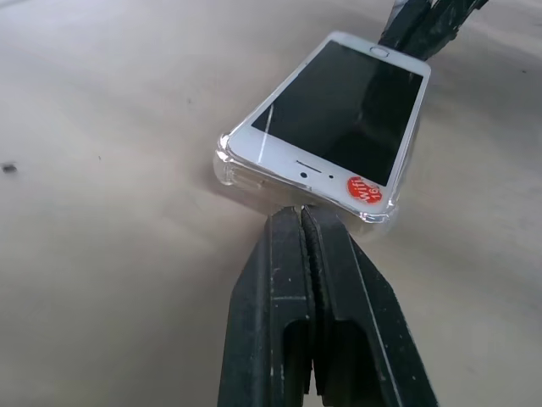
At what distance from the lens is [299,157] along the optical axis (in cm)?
11.8

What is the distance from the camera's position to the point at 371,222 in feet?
0.352

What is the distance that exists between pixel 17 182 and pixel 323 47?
0.144m

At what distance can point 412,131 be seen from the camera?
0.458 feet

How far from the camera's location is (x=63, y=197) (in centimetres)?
10.3

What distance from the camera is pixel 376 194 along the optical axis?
0.113 m

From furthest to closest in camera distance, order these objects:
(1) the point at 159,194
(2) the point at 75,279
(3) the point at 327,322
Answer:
(1) the point at 159,194
(2) the point at 75,279
(3) the point at 327,322

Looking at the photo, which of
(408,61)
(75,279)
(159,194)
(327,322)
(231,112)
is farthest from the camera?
(408,61)

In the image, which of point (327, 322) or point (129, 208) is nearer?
point (327, 322)

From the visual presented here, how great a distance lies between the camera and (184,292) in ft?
0.295

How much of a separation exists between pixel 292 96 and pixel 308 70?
23mm

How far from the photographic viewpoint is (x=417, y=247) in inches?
4.50

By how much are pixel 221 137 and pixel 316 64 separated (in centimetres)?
7.1

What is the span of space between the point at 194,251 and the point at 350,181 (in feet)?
0.186

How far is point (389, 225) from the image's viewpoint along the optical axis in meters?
0.118

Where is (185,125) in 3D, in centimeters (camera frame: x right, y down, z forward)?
(-3.3, -3.1, 13.0)

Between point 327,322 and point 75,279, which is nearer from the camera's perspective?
point 327,322

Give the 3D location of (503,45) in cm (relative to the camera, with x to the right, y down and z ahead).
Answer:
(16.6, -11.4, 23.4)

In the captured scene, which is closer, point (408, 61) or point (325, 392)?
point (325, 392)

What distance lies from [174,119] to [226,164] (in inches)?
1.43

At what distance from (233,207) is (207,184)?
0.013 metres

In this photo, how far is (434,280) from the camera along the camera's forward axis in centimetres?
10.8

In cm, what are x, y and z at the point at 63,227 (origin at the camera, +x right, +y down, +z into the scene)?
(-6.1, 0.7, 9.7)
